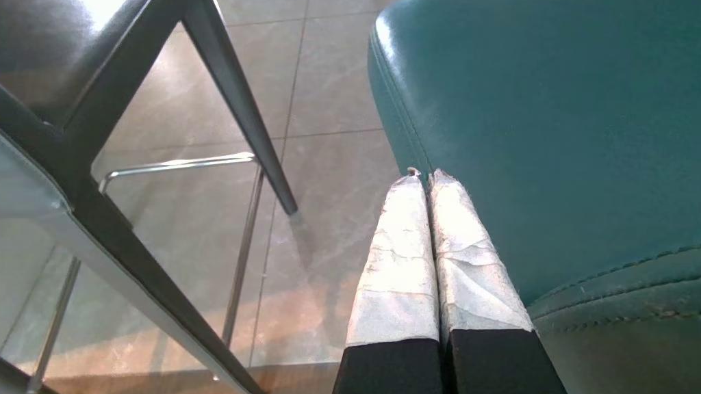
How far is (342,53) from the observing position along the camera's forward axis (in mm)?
1473

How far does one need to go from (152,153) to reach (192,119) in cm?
15.6

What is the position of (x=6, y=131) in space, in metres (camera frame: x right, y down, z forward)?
(-0.234, -0.044, 0.324)

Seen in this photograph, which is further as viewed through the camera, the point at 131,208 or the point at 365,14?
the point at 365,14

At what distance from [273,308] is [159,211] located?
1.383ft

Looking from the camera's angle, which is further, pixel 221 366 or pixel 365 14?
pixel 365 14

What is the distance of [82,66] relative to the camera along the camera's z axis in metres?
0.439

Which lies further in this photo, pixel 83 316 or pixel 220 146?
pixel 220 146

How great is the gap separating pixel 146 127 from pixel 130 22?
0.940 metres

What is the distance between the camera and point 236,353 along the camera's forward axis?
86.5 cm

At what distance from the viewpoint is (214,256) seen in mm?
1019

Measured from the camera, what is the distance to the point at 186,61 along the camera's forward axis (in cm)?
156.4

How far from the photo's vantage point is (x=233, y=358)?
659 millimetres

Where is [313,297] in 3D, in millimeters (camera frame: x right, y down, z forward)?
(-72, 207, 917)

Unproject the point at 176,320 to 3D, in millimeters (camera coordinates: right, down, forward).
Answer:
(-199, 143, 527)

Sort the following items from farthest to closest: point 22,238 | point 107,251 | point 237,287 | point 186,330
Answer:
point 22,238 → point 237,287 → point 186,330 → point 107,251

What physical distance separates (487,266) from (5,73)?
1.664 feet

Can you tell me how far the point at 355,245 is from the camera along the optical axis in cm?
98.5

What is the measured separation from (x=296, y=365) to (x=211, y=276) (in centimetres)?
28.8

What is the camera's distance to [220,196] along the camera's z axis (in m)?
1.135

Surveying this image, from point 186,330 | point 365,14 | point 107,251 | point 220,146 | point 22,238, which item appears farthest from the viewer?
point 365,14

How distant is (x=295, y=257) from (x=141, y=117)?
29.48 inches

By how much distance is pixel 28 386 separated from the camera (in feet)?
2.406
